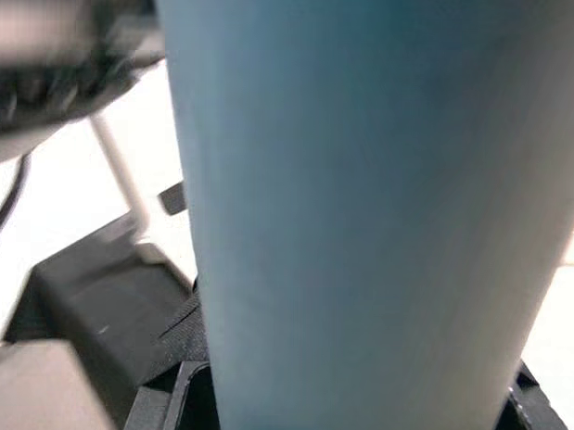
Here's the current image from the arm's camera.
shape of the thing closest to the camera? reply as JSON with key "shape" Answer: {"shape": "roughly cylindrical, slightly tapered"}
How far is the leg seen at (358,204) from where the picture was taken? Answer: About 4 cm
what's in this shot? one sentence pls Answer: A blurry, smooth blue-grey object fills the middle of the view very close up, with dark gripper parts at the bottom and a pale pole and dark boxy shape at the left.
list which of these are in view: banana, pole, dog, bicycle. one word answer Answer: Pole
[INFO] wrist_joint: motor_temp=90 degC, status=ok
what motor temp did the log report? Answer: The log reported a motor temperature of 90 degC.
